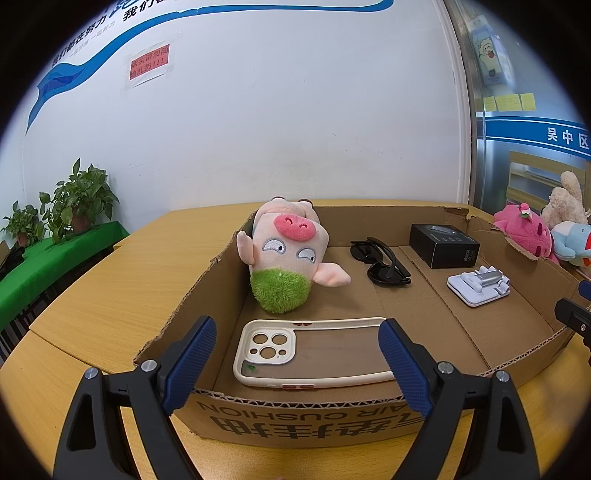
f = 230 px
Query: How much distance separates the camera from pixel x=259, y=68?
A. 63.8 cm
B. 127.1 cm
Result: A
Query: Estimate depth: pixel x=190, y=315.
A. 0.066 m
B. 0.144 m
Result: B
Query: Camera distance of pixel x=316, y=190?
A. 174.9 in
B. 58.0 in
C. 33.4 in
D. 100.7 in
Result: C
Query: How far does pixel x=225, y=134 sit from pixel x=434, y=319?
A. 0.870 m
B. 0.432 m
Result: A
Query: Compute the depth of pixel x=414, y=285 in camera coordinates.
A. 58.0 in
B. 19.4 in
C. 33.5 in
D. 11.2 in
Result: D
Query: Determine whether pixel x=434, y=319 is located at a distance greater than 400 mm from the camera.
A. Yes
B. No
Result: B
